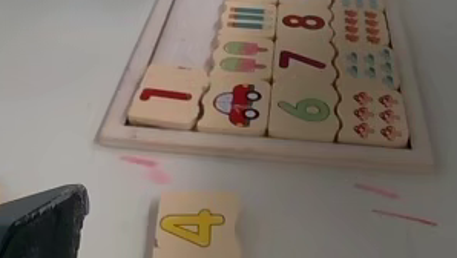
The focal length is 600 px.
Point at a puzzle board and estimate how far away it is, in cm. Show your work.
Location: (189, 31)
Edge pixels: (138, 41), (413, 66)
Span in pixels = √((413 - 138)² + (66 - 41)²) = 276 px
Real span ≈ 13.2 cm
Depth = focal length · real span / span in pixels = 600 · 13.2 / 276 = 28.7 cm
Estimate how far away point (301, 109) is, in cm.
25.1
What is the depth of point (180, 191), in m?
0.215
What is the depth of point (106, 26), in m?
0.309
